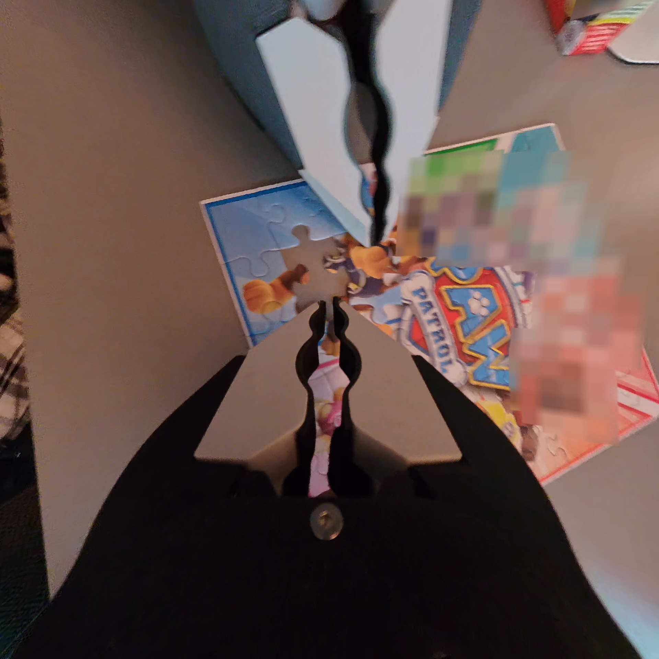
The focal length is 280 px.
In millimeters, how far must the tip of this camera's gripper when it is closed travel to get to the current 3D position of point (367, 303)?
28

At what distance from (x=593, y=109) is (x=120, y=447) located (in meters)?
0.402

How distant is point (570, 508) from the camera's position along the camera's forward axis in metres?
0.180

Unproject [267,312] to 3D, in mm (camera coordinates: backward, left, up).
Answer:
(-157, 35, 10)

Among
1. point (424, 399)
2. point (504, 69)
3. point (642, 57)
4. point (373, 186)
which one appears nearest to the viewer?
point (424, 399)

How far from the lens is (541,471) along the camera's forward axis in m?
0.179

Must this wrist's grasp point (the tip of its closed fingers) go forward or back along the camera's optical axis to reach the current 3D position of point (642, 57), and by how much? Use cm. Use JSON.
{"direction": "forward", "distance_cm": 8.2}

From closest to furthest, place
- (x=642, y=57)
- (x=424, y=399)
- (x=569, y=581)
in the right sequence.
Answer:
(x=569, y=581), (x=424, y=399), (x=642, y=57)

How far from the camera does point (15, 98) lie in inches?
5.60

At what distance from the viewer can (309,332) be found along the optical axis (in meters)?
0.106

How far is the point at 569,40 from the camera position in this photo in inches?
8.43

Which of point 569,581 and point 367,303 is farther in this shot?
point 367,303

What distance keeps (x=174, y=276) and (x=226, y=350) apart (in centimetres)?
4.8

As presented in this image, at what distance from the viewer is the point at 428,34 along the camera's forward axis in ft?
0.309

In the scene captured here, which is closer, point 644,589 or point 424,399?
point 424,399

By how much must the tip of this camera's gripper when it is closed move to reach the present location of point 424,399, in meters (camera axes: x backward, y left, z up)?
(0.074, -0.027, -0.035)

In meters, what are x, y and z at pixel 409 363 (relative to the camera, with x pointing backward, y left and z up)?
(-0.092, -0.027, -0.011)

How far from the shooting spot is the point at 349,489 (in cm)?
15.3

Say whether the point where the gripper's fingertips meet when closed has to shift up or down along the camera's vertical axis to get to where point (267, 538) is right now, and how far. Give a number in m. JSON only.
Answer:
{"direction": "down", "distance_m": 0.050}

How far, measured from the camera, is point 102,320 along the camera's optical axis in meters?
0.140

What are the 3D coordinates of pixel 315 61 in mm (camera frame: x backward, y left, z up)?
(-92, 5, 89)

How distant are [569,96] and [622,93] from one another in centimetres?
5.7

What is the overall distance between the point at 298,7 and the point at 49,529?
22.7cm

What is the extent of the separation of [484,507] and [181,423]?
2.82 inches

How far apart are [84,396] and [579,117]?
0.384 meters

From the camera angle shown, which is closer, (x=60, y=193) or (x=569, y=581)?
(x=569, y=581)

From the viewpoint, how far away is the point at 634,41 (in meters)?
0.235
